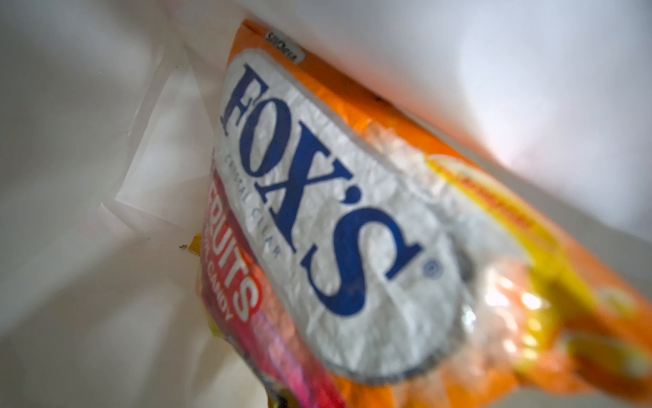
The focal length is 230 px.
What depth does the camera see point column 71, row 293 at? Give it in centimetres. 14 cm
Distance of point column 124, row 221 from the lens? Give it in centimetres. 17 cm
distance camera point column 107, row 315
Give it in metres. 0.14 m
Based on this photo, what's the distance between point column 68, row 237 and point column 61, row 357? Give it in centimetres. 7 cm
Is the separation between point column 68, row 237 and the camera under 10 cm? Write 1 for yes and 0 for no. 0
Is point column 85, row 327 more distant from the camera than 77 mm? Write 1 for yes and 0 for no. 1
